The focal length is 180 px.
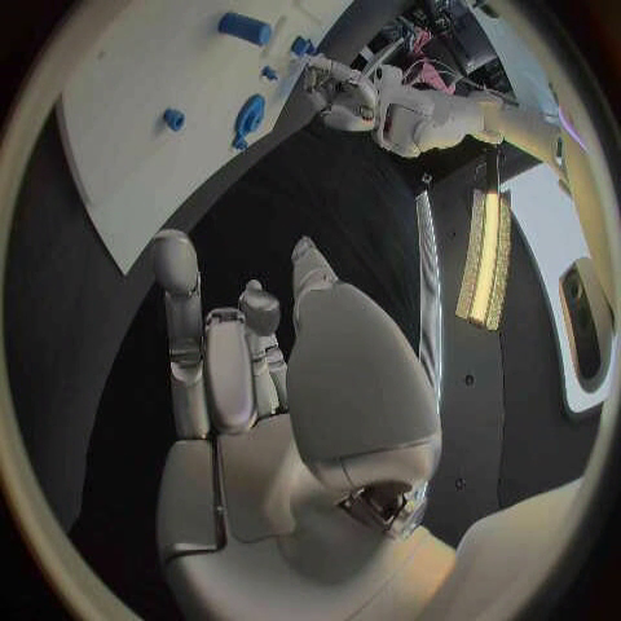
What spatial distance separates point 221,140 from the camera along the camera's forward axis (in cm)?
19.4

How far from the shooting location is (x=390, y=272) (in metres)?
1.372

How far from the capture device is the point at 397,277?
1.447 meters

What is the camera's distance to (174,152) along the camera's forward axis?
12.3cm

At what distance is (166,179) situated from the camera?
138 millimetres

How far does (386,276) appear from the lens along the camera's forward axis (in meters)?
1.330

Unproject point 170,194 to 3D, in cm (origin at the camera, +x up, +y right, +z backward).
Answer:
(11.7, -17.5, -16.3)

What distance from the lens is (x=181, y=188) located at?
7.10 inches

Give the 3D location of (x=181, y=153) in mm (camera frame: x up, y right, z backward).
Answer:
(141, -142, -136)

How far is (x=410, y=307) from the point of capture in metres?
1.544

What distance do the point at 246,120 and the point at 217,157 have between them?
0.065 m

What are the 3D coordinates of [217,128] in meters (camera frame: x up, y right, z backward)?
(0.192, -0.119, -0.166)

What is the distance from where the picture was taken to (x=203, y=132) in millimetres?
146
